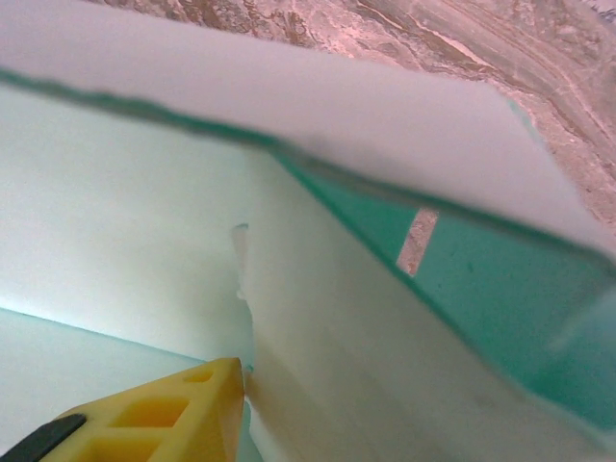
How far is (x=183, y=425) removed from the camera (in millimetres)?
62

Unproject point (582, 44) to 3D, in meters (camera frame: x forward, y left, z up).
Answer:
(0.318, -0.234, 0.160)

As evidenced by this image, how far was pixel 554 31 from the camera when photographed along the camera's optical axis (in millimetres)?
311

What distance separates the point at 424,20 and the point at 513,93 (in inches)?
3.46

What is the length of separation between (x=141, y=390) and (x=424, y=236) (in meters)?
0.202

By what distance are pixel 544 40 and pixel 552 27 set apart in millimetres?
19

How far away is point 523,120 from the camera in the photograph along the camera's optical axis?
276mm

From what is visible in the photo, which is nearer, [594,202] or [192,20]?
[192,20]

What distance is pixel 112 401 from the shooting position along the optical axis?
70 millimetres

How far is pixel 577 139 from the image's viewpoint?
0.298m

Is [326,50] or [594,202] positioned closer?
[326,50]

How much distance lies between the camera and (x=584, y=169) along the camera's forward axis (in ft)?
0.966

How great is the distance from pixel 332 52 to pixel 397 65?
47 mm

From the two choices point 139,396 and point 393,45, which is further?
point 393,45

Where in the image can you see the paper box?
[318, 318]

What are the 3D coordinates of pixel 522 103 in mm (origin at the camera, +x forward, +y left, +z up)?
(287, -164, 99)

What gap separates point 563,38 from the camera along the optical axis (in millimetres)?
313

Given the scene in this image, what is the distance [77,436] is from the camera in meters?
0.059
